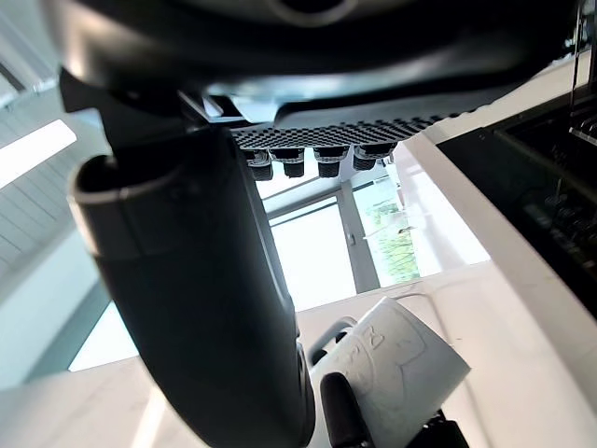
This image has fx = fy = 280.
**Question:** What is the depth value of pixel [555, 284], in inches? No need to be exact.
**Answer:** It's 11 inches away.

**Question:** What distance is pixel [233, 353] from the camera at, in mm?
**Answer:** Approximately 60 millimetres.

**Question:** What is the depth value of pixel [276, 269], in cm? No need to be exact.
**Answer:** The depth is 7 centimetres.

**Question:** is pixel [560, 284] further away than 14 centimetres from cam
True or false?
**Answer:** true

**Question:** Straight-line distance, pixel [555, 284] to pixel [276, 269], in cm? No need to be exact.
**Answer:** About 33 centimetres apart.

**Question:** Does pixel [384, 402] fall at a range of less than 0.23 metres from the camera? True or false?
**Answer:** true

